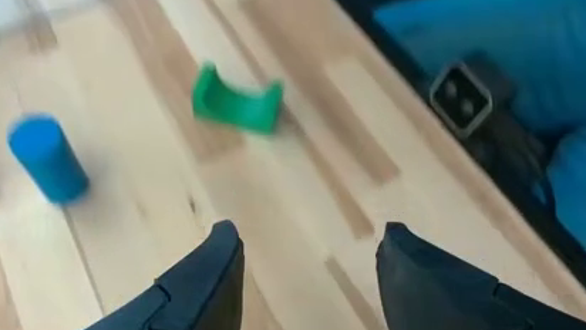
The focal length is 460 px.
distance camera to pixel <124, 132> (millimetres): 326
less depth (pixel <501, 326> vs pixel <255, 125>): pixel <501, 326>
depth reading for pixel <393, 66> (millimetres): 384
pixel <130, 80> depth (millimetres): 349
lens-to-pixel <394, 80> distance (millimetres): 378
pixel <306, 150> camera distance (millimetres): 336
